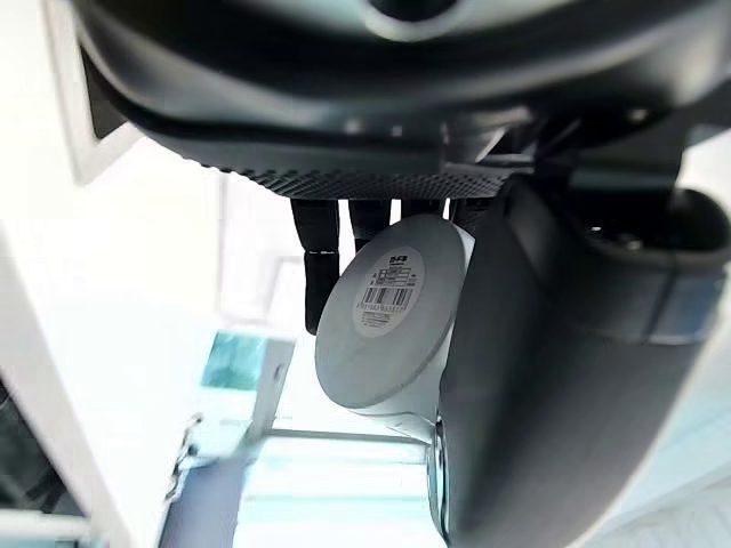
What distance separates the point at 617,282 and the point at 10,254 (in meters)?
0.298

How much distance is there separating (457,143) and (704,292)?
3.4 centimetres

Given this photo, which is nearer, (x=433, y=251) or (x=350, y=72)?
(x=350, y=72)

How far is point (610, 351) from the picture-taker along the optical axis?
39 millimetres

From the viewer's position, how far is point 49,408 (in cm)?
27.0

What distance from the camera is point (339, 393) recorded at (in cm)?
9.9

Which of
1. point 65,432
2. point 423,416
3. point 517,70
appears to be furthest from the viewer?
point 65,432

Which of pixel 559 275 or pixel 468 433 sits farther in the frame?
pixel 468 433

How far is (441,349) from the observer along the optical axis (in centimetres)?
8.0

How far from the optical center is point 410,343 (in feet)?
0.289

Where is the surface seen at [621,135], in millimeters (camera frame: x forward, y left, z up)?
(41, -29, 19)

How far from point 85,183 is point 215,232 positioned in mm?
534

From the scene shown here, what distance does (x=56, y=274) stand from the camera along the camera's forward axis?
25.3 centimetres

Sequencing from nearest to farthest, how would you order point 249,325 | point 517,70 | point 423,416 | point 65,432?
point 517,70, point 423,416, point 65,432, point 249,325

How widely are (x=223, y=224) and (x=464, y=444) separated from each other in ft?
2.718

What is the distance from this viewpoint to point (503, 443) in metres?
0.052

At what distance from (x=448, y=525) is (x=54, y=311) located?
0.325m

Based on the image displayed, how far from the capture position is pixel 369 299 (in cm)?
11.1

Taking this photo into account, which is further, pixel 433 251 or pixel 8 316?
pixel 8 316

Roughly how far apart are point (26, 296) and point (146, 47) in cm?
27.6

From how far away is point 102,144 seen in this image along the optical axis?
29.1 cm

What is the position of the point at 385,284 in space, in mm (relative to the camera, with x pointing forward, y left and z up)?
(108, -1, 2)

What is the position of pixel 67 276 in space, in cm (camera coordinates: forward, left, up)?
(26.9, 25.2, 1.1)
